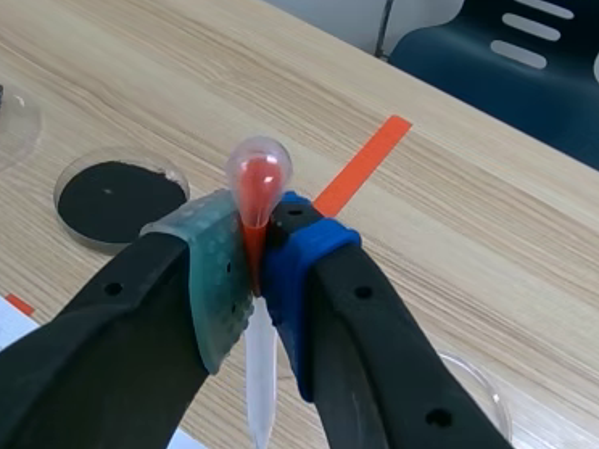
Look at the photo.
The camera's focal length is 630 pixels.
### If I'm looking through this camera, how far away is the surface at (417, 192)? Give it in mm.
491

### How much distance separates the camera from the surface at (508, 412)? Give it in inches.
15.1

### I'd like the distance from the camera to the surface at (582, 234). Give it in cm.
49.2

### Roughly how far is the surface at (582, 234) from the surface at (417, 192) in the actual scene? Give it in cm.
13.5

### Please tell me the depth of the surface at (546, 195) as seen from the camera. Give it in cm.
51.2

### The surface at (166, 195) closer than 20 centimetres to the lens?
Nope.

